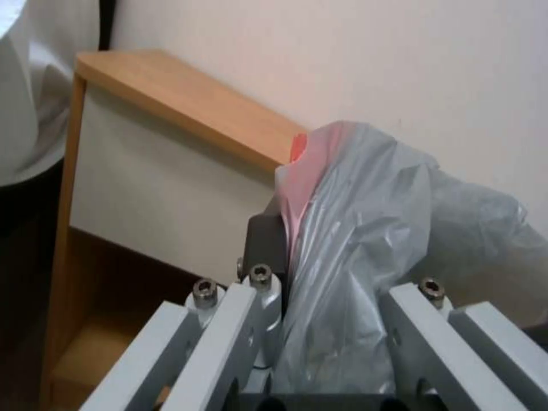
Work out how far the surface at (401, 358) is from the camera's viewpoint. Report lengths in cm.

8.4 cm

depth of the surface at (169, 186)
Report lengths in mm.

330 mm

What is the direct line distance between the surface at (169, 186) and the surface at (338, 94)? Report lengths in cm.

44.0 cm

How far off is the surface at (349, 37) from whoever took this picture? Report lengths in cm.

60.3 cm

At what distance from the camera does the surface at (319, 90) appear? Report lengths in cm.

62.7 cm

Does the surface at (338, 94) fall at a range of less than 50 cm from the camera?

no

